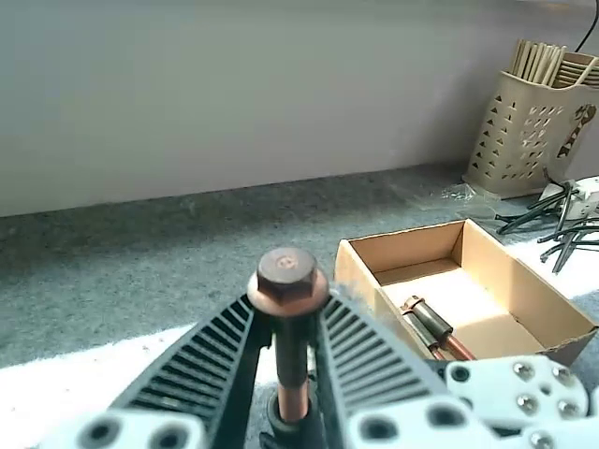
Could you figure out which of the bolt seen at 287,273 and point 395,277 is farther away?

point 395,277

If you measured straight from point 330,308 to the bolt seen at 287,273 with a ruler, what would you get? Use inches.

0.6 in

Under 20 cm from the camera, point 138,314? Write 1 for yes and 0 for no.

0

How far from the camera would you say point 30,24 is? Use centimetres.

36.3 cm

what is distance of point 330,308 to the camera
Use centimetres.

11.3 cm

